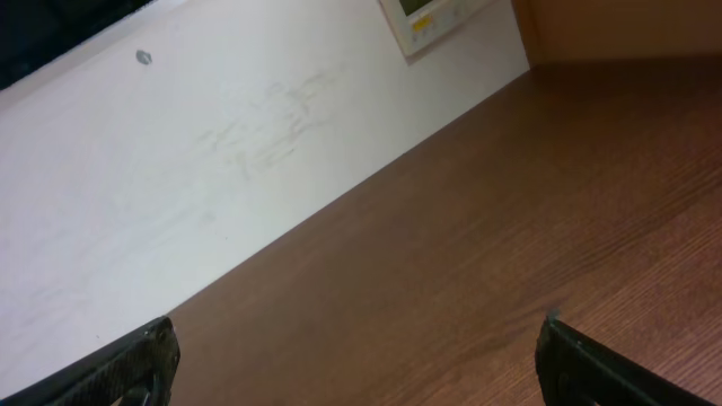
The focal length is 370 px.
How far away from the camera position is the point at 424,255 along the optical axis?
0.40m

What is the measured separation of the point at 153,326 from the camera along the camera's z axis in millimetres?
86

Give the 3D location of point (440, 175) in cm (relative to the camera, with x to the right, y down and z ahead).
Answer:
(11.9, -3.8, 52.7)

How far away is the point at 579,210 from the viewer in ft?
1.11

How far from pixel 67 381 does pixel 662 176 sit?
1.365ft

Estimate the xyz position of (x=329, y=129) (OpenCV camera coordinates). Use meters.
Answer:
(-0.046, -0.121, 0.610)

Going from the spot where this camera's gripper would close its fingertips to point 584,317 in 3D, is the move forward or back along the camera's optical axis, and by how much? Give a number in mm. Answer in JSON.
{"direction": "forward", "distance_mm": 160}

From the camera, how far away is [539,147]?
46.0 cm

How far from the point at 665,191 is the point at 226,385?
0.46 meters

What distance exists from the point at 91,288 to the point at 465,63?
2.368ft

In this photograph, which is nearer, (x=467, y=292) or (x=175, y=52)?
(x=467, y=292)

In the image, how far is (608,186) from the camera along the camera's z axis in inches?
13.55

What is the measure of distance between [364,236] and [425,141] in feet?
0.82

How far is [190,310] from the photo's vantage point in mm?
576

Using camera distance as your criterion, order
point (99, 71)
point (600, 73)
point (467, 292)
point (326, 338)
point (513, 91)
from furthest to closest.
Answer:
1. point (513, 91)
2. point (600, 73)
3. point (99, 71)
4. point (326, 338)
5. point (467, 292)

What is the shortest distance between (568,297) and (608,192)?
0.422ft

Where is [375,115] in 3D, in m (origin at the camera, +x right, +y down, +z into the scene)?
(0.030, -0.148, 0.627)

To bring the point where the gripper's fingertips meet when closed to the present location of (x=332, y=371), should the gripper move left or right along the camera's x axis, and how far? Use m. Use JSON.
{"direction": "left", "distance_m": 0.023}

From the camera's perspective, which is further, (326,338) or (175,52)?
(175,52)

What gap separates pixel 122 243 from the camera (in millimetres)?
564

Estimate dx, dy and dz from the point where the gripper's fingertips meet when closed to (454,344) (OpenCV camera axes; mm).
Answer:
(76, 78, 195)

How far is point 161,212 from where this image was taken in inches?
22.38

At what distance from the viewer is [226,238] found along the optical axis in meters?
0.61

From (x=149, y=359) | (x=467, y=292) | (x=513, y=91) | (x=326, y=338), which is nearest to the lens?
(x=149, y=359)

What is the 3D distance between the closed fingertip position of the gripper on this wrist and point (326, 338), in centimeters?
29.4

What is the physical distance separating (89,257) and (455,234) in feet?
1.78

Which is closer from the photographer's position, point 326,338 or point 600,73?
point 326,338
